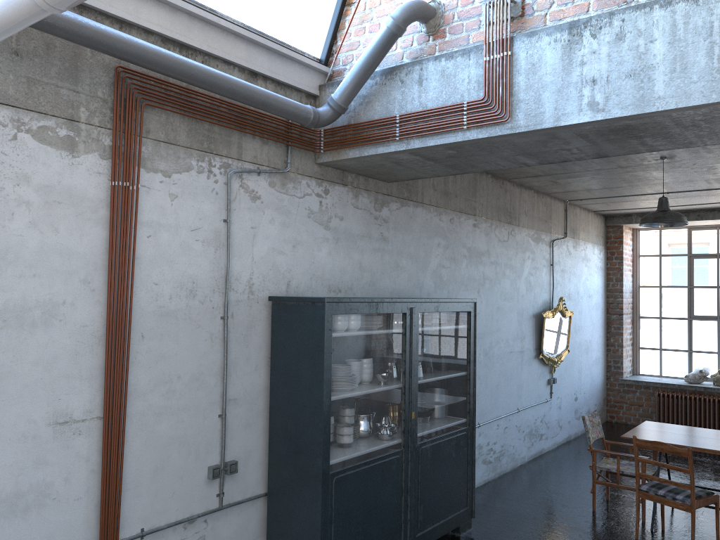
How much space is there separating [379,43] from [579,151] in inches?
67.0

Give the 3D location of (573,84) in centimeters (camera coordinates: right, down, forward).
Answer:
(136, -118, 396)

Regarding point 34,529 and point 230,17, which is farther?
point 230,17

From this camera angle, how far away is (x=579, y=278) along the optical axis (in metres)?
10.6

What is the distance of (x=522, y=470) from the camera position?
8.33 metres

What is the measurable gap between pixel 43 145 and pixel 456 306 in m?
3.84

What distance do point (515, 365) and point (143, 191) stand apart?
19.6 ft

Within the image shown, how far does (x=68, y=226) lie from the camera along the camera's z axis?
11.8 feet

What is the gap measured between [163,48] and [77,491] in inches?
106

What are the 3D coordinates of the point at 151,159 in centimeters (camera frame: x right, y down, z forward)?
(-135, -71, 403)

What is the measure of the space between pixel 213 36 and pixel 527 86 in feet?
7.25

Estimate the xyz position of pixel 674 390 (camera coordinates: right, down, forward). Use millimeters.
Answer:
(5591, 2143, 11080)

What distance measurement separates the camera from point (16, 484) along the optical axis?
3.35m

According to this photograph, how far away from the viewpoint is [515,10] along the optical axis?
430 cm

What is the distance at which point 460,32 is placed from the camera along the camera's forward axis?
4.60m

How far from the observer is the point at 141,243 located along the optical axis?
3967mm

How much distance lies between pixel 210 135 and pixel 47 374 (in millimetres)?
1922

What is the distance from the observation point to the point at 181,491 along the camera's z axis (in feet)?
13.7

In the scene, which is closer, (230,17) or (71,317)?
(71,317)

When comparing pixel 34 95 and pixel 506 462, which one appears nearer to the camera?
pixel 34 95

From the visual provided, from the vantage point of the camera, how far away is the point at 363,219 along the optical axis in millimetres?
5828

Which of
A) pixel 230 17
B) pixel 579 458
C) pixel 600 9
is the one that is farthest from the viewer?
pixel 579 458

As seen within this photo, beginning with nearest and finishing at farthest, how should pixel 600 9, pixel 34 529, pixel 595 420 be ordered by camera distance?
pixel 34 529 < pixel 600 9 < pixel 595 420
